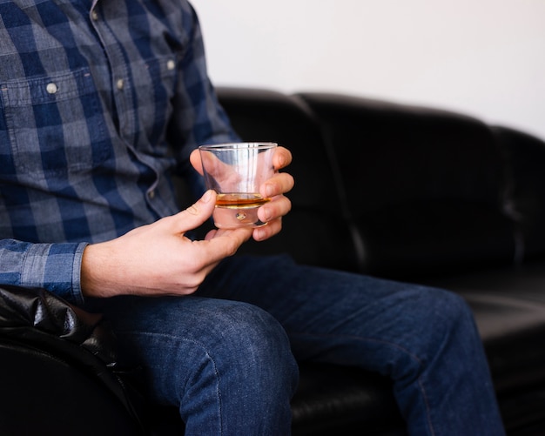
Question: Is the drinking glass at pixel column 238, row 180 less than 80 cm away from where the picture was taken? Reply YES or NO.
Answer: NO

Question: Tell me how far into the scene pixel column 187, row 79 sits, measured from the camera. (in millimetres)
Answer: about 1484 mm

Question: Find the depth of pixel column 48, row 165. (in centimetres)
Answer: about 125.7 cm

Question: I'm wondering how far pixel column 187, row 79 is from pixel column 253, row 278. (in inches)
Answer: about 11.3 in

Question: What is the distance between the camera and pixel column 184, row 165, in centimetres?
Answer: about 150.7 cm

